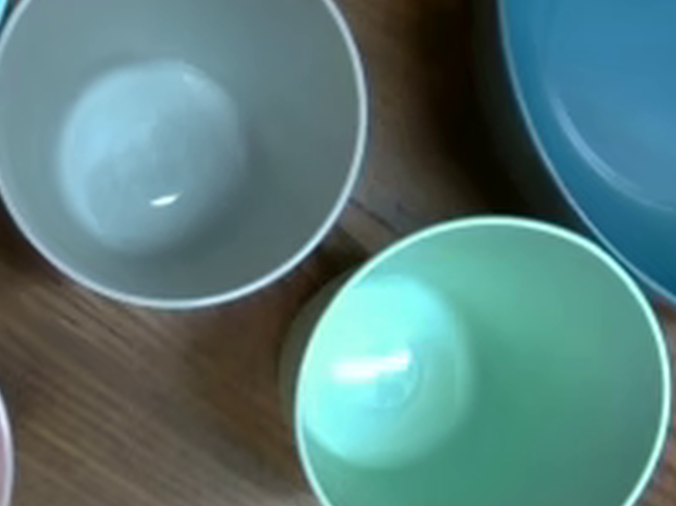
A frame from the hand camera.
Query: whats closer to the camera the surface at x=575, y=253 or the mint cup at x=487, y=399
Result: Pretty sure it's the surface at x=575, y=253.
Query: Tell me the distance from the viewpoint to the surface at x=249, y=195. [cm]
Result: The depth is 29.7 cm.
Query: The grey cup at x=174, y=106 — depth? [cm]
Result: 30.1 cm or so.
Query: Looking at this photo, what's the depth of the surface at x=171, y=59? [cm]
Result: Maybe 29.5 cm.
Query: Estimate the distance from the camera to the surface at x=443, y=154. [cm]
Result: About 32.1 cm.
